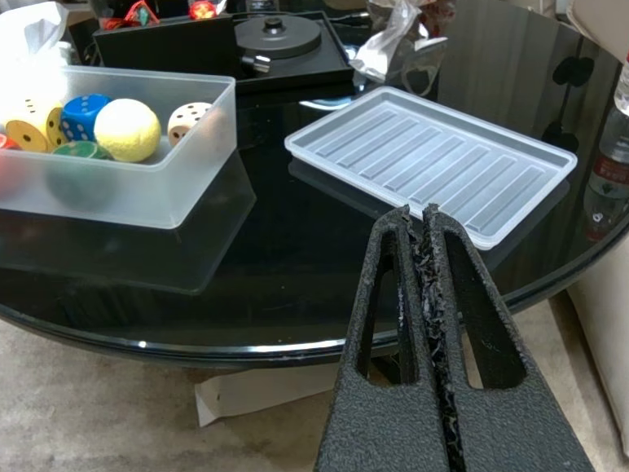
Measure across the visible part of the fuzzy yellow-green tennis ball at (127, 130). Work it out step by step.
True size ≈ 6.3 cm
Endpoints: (94, 130), (160, 130)
Size in the image = 160 − 94 = 66 px
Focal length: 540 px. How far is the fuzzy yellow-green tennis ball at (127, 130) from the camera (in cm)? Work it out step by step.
Distance from the camera = focal length × true size / size in the image = 540 × 6.3 / 66 = 51.5 cm
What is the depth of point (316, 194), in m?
0.533
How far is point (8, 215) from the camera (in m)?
0.500
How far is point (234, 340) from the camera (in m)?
0.399
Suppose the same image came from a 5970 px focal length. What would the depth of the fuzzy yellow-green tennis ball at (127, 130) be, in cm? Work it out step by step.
Distance from the camera = focal length × true size / size in the image = 5970 × 6.3 / 66 = 569.9 cm
